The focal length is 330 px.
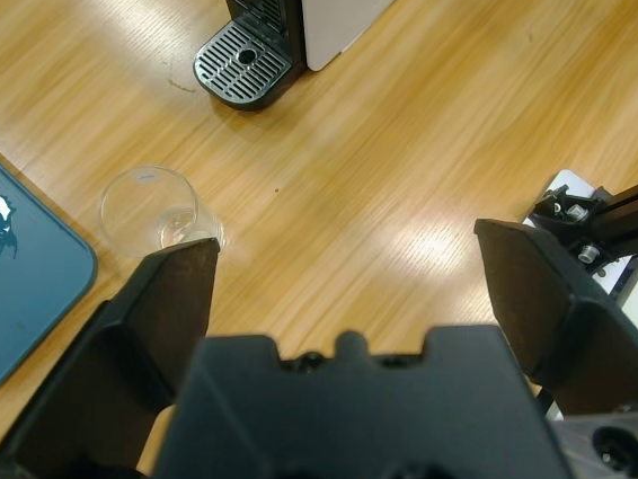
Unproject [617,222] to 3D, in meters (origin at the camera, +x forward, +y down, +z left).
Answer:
(0.259, -0.015, -0.246)

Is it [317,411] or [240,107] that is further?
[240,107]

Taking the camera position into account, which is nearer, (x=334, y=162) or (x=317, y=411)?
(x=317, y=411)

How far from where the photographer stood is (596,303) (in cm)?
6.6

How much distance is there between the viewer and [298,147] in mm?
361

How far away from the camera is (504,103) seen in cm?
37.1

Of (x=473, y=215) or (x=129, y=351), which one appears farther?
(x=473, y=215)

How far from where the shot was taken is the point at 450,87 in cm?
37.7

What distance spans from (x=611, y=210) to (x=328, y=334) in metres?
0.270

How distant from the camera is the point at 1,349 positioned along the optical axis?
0.312 meters

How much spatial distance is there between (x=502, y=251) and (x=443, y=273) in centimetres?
23.7

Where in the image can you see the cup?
(154, 210)

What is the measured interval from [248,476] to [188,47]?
1.456 ft

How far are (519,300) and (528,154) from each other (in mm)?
335

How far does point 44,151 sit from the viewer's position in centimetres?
36.2

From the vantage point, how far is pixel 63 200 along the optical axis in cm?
34.9

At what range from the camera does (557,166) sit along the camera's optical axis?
35.3cm

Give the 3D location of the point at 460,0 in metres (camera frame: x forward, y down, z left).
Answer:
(0.405, -0.285, -0.169)
